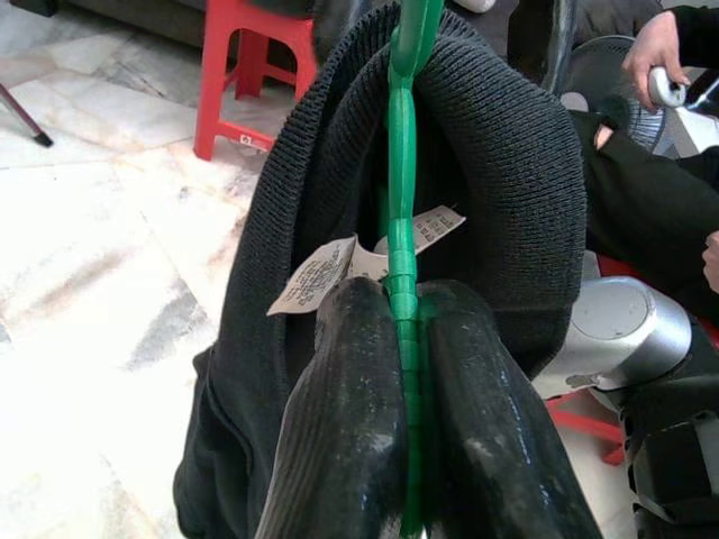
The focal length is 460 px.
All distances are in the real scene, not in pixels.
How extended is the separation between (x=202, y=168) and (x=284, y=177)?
1170 mm

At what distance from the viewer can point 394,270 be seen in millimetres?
89

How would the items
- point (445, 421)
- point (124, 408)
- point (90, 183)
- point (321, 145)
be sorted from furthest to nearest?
point (90, 183)
point (124, 408)
point (321, 145)
point (445, 421)

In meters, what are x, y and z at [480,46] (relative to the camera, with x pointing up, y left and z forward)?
(0.046, -0.023, 0.092)

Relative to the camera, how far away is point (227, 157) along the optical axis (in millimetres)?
1232

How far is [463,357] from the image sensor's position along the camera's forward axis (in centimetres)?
6.4

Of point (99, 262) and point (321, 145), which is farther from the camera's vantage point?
point (99, 262)

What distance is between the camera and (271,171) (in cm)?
11.0

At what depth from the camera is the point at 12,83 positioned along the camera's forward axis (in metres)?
1.14

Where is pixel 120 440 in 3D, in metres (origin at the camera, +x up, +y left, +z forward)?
(-0.291, 0.421, 0.766)

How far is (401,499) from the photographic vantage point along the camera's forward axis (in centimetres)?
5.6

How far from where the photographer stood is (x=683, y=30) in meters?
0.65

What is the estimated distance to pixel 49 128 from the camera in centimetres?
109.6

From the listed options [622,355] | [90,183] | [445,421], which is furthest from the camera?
[90,183]

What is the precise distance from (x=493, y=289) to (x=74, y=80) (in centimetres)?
147.1

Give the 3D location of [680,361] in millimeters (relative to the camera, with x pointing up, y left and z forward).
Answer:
(-58, -202, 290)

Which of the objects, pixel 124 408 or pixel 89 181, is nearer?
pixel 124 408

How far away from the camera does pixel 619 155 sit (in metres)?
0.60

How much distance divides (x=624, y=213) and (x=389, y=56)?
0.64 m

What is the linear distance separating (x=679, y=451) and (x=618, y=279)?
11.3 cm

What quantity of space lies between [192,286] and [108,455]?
0.36 metres

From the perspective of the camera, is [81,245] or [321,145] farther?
[81,245]

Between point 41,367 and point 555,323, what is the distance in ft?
3.06
